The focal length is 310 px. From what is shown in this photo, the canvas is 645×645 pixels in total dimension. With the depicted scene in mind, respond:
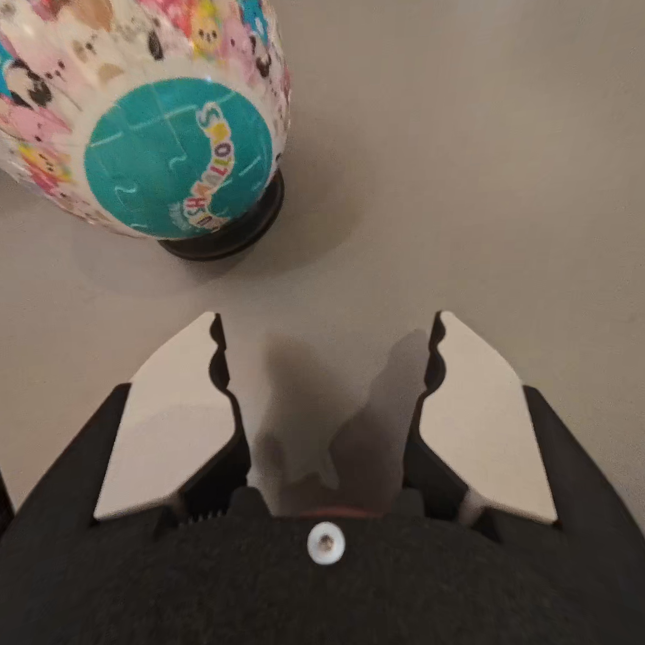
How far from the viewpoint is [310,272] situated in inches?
6.94

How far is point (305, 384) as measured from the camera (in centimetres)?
15.5

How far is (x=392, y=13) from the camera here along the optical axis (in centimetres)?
24.0

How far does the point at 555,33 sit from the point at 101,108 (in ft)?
0.925

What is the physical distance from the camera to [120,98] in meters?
0.095

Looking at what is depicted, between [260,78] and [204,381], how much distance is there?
0.109 m

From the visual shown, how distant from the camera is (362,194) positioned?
0.618ft

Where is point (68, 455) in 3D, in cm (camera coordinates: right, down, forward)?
(-5.5, 2.9, 6.7)

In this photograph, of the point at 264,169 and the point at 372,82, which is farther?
the point at 372,82

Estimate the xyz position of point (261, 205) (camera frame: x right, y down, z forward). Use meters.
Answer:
(-0.036, -0.070, 0.187)

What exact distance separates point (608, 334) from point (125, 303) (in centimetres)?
25.9

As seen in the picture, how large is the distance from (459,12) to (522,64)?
2.76 inches

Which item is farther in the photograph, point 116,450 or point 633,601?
point 116,450

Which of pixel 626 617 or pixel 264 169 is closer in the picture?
pixel 626 617

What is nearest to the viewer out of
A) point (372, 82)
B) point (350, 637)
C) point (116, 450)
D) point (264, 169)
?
point (350, 637)

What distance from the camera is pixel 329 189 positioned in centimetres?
19.4

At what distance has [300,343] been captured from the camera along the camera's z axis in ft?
0.533

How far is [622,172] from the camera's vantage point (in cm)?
16.6

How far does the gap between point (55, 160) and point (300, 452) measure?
0.144m

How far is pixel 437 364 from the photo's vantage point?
95mm

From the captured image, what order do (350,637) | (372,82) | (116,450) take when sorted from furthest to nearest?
1. (372,82)
2. (116,450)
3. (350,637)

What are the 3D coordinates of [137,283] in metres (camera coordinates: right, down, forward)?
(-0.114, -0.023, 0.192)

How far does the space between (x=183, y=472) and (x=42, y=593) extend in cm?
2.4
